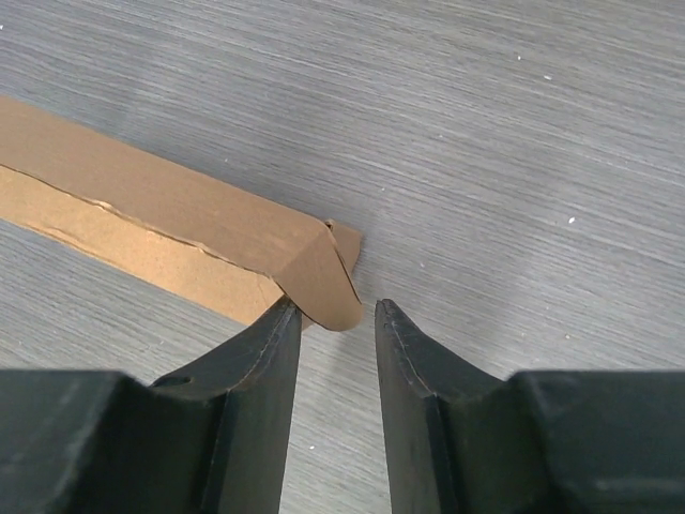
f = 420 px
Calculate the distance from the spot at pixel (107, 29) to the spot at pixel (69, 410). Use cm. Leave out the unit.
36.0

What's the depth to the spot at pixel (168, 132)? Use cm. Leave out the unit.
28.8

depth check: the spot at pixel (344, 67) vs the spot at pixel (69, 410), which is farther
spot at pixel (344, 67)

Is the separation between the spot at pixel (412, 43) and the camera under 10 centimetres?
no

Where along the depth axis is the spot at pixel (107, 29), counting from the camera? Use cm. Leave out the unit.
30.5

I'd like the distance from the camera to the spot at pixel (481, 235). Use cm. Leave out the unit.
25.1

